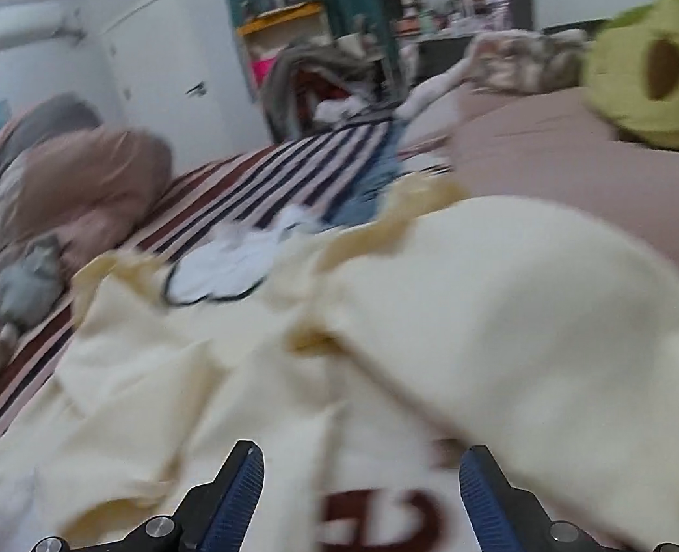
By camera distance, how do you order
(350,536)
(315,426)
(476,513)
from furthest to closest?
(315,426)
(350,536)
(476,513)

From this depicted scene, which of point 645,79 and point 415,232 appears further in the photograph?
point 645,79

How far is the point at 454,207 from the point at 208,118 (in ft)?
10.895

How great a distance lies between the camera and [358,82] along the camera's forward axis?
2.022 meters

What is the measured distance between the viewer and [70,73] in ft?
8.232

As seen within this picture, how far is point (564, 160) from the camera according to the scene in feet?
1.224

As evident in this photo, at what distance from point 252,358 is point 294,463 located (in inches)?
3.58

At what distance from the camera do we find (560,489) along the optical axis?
5.39 inches

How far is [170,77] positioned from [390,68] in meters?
1.844

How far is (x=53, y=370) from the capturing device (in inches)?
16.18

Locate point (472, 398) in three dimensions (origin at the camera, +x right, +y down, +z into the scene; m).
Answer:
(0.063, 0.056, 0.175)

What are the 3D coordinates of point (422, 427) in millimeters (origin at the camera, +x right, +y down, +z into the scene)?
(47, 84, 209)

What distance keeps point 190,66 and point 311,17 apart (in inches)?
43.91

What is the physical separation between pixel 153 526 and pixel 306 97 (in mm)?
2156

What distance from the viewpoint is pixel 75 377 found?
0.330 metres

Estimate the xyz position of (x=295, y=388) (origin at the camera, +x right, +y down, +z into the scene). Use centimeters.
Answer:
(-2.9, 7.1, 24.8)

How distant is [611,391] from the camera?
151 mm

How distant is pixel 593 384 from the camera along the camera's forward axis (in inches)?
6.17

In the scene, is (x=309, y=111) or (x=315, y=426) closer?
(x=315, y=426)

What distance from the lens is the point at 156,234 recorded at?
814 mm

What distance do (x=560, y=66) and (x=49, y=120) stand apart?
114.6 cm

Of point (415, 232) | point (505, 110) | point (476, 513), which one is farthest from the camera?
point (505, 110)
